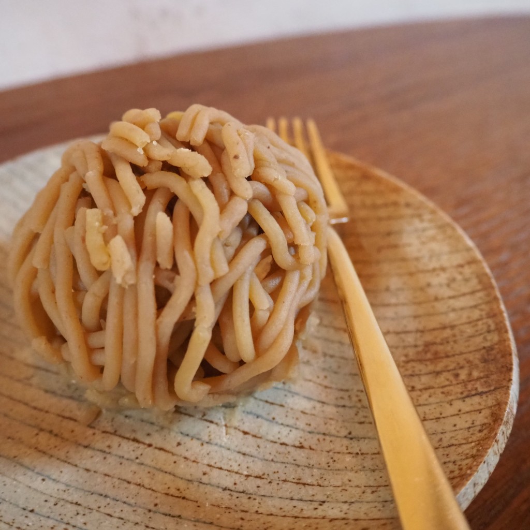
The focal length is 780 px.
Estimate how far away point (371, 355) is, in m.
0.168
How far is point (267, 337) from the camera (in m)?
0.167
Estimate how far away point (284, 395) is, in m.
0.179
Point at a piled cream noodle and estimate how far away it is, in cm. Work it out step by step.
Pixel: (173, 258)
Edges: (22, 324), (322, 192)
Size in pixels = sqrt((322 - 22)**2 + (324 - 192)**2) = 328 px
Real size ~ 7.0 cm
Depth = focal length * real size / size in pixels = 780 * 7.0 / 328 = 16.6 cm
